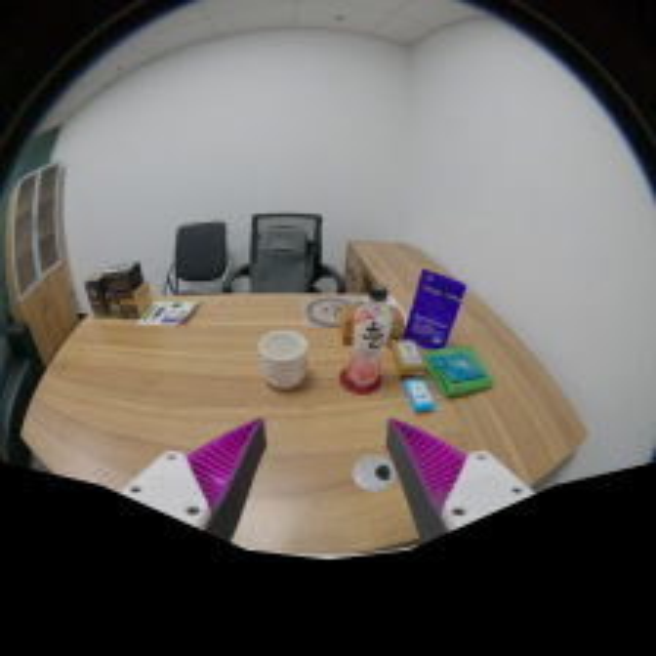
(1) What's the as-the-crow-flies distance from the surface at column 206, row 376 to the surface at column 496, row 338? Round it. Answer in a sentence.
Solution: Taking depth into account, the surface at column 206, row 376 and the surface at column 496, row 338 are 34 in apart.
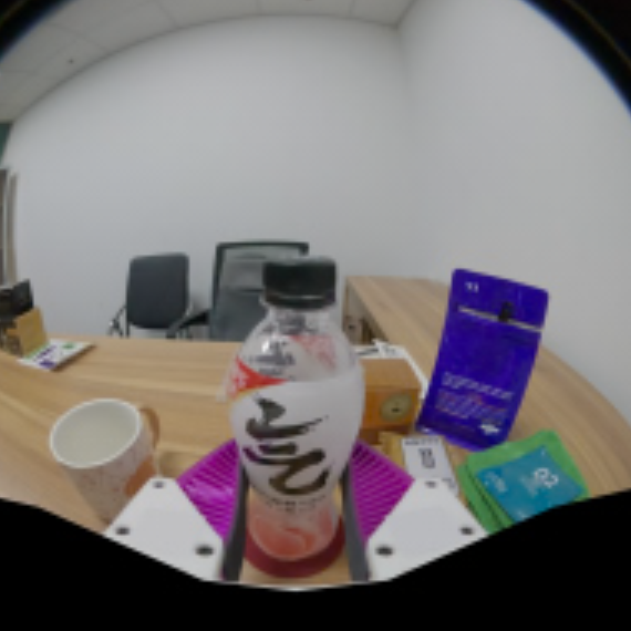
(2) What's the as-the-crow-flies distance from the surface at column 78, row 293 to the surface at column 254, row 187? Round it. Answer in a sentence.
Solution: Taking depth into account, the surface at column 78, row 293 and the surface at column 254, row 187 are 57 in apart.
